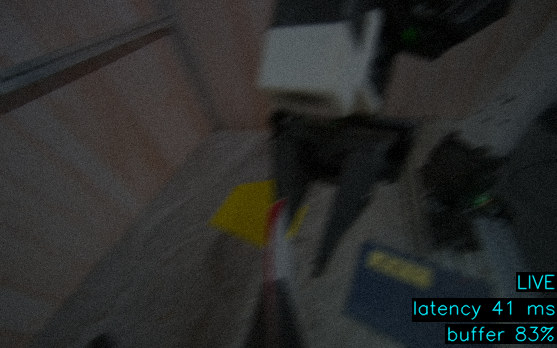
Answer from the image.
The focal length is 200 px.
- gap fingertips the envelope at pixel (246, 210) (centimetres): 42.6
